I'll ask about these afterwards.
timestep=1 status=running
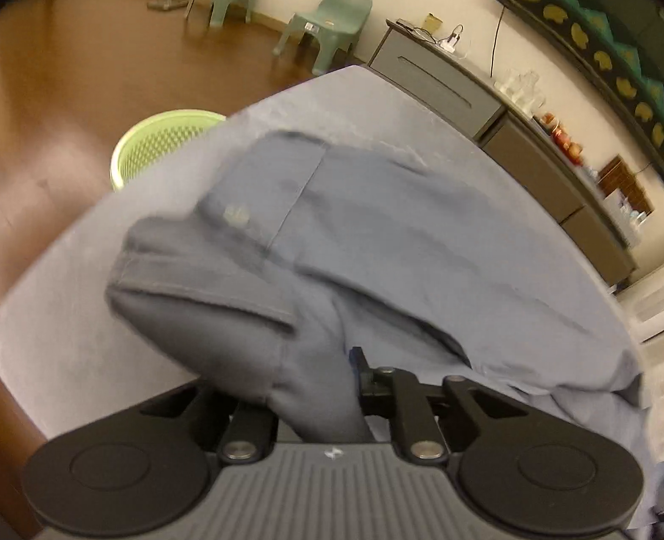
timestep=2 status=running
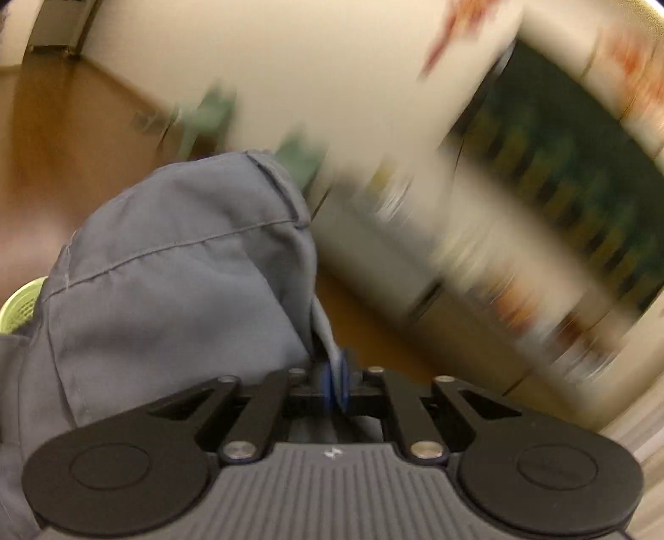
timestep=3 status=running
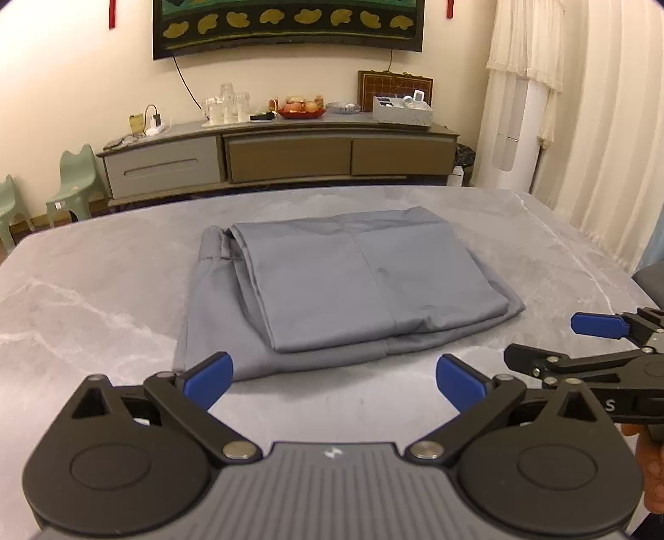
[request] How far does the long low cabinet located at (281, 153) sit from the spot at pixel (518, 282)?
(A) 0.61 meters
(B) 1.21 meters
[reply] B
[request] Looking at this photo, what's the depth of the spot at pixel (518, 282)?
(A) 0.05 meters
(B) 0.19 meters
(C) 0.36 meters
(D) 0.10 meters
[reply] C
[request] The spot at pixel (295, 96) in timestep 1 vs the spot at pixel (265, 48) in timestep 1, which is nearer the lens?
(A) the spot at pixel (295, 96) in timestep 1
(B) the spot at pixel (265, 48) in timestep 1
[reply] A
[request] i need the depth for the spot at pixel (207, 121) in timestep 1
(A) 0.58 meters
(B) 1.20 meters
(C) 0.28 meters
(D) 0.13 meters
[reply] A
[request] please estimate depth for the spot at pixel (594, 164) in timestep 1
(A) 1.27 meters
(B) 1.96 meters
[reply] A
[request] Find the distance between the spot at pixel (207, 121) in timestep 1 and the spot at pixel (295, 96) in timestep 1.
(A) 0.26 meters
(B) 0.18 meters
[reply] A
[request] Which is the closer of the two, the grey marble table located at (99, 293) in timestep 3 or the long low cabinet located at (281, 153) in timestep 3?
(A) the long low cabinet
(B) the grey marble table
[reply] B
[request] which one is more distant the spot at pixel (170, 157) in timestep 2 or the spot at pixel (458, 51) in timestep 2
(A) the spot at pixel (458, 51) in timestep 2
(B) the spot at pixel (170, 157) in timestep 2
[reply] B
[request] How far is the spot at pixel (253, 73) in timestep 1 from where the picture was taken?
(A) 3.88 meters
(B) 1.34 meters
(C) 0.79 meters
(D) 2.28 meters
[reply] B
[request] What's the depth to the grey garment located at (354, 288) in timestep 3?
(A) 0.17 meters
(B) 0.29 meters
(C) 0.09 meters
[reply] B
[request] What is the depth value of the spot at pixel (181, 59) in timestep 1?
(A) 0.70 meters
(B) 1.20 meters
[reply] B
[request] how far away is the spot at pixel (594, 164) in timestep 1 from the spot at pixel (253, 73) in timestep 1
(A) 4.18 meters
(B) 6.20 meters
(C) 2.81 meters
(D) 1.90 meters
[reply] D
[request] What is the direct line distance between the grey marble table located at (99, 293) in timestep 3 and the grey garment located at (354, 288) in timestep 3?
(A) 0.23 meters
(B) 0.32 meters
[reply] B
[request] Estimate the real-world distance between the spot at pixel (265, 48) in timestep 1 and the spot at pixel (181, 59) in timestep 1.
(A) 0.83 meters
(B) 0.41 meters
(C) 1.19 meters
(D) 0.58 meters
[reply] D
